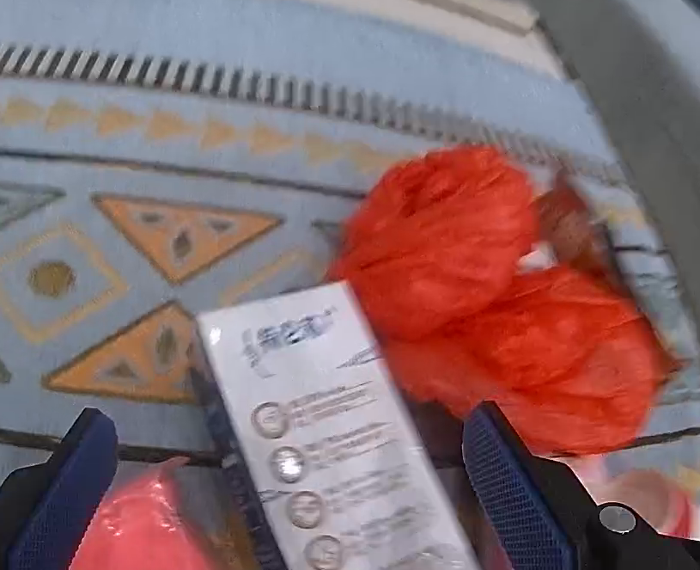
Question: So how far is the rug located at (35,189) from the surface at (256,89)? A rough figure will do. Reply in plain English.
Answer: Somewhere around 14cm.

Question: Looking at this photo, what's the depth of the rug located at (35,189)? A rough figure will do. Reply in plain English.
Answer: Depth: 20cm.

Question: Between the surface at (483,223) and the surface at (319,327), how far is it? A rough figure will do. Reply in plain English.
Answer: Somewhere around 7cm.

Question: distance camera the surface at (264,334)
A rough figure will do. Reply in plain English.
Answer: Looks like 16cm.

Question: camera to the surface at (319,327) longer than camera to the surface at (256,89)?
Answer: no

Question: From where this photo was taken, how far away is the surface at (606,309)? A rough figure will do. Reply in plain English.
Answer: I'd say 17cm.

